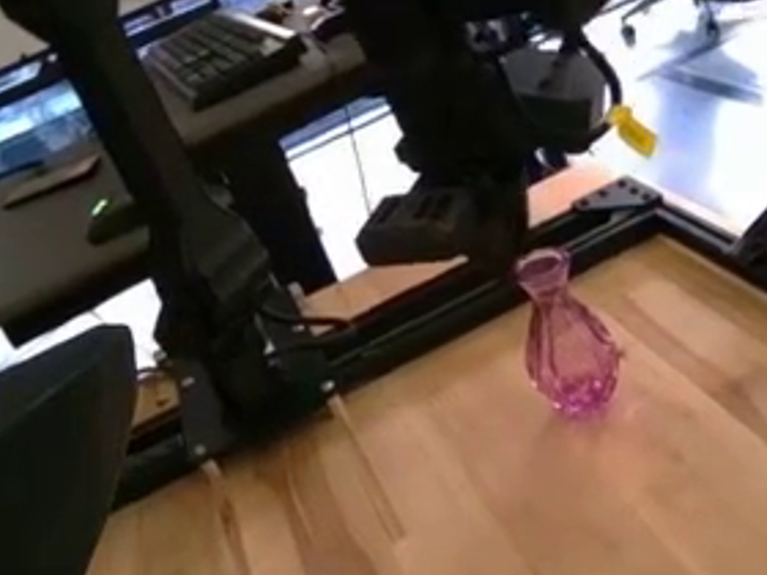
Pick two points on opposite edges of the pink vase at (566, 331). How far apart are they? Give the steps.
True span ≈ 5.0 cm
Opposite edges: (526, 352), (595, 317)
Apparent span = √((595 − 526)² + (352 − 317)²) = 77 px
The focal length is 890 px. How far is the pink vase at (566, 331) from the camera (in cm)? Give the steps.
Distance from the camera = focal length × true span / apparent span = 890 × 5.0 / 77 = 57.8 cm
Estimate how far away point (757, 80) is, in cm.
299.7
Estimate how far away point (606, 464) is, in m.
0.548
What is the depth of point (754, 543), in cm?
46.1
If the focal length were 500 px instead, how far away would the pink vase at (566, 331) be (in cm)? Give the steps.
Distance from the camera = focal length × true span / apparent span = 500 × 5.0 / 77 = 32.5 cm
